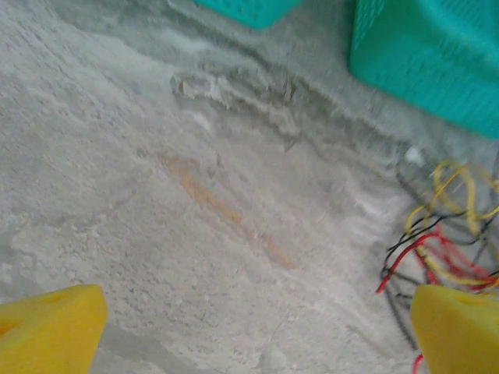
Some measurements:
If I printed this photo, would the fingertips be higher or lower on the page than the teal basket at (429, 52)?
Lower.

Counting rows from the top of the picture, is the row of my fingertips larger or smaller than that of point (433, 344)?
Smaller.

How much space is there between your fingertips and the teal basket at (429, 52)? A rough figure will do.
21 centimeters.

